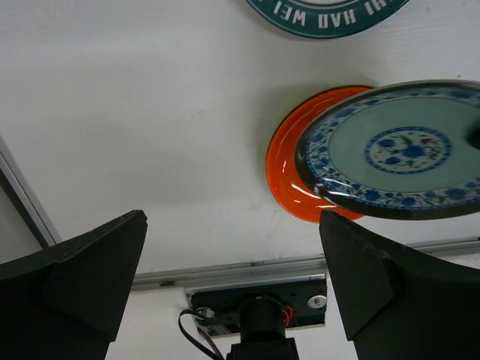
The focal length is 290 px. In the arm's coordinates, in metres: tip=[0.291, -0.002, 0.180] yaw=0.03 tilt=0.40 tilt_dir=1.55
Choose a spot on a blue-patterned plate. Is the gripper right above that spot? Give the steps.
Blue-patterned plate: pixel (388, 154)
Where the gripper would land: (232, 122)
Offset right in the picture ≈ 0.114 m
Offset up in the picture ≈ 0.003 m
Picture right, in the arm's axes = (cos(yaw), sin(yaw)) = (cos(0.03), sin(0.03)) = (1.000, 0.030)
Picture up, in the arm's axes = (-sin(yaw), cos(yaw)) = (-0.030, 1.000)
Move = offset right × picture right + offset up × picture up = 0.114 × (1.000, 0.030) + 0.003 × (-0.030, 1.000) = (0.114, 0.006) m
Goal = tip + move = (0.291, -0.002) + (0.114, 0.006) = (0.405, 0.004) m
Distance to move = √(0.114² + 0.006²) = 0.114 m
Lined up (within 0.02 m)? 0.114 ≥ 0.02, so no
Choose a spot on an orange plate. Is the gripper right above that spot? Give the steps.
Orange plate: pixel (290, 193)
Where the gripper would land: (232, 122)
Offset right in the picture ≈ 0.061 m
Offset up in the picture ≈ -0.075 m
Picture right, in the arm's axes = (cos(yaw), sin(yaw)) = (cos(0.03), sin(0.03)) = (1.000, 0.030)
Picture up, in the arm's axes = (-sin(yaw), cos(yaw)) = (-0.030, 1.000)
Move = offset right × picture right + offset up × picture up = 0.061 × (1.000, 0.030) + (-0.075) × (-0.030, 1.000) = (0.063, -0.073) m
Goal = tip + move = (0.291, -0.002) + (0.063, -0.073) = (0.354, -0.075) m
Distance to move = √(0.063² + (-0.073)²) = 0.096 m
Lined up (within 0.02 m)? 0.096 ≥ 0.02, so no
